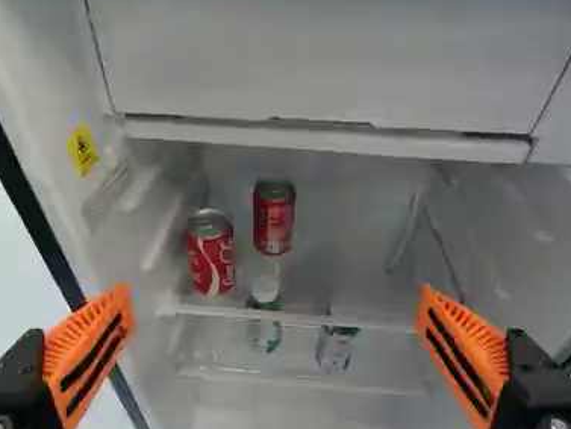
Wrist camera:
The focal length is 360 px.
The distance from the camera to the fridge at (306, 53) is 25.5 cm.
The point at (502, 408) lies at roughly 11.6 cm from the camera.
Taking depth into account, the fridge at (306, 53) and the point at (462, 188) are 35.2 cm apart.
The estimated depth of the point at (81, 266) from the camera is 28.6 cm.
